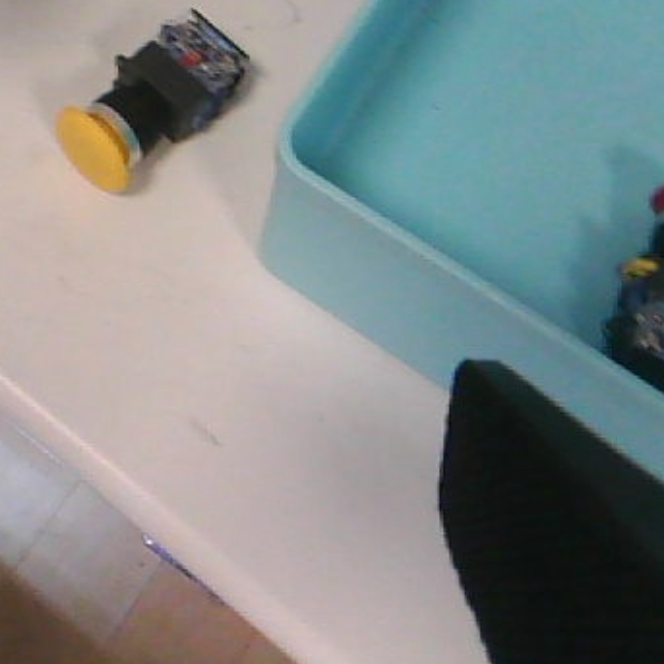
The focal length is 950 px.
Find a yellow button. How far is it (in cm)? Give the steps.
Position in the image: (93, 144)
Edge pixels: (60, 113), (129, 181)
Size in pixels = √((129 - 60)² + (181 - 113)²) = 97 px
Real size ≈ 3.8 cm
Distance = focal length × real size / size in pixels = 950 × 3.8 / 97 = 37.2 cm
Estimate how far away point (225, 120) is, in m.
0.41
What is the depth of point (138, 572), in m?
1.12
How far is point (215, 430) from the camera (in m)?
0.36
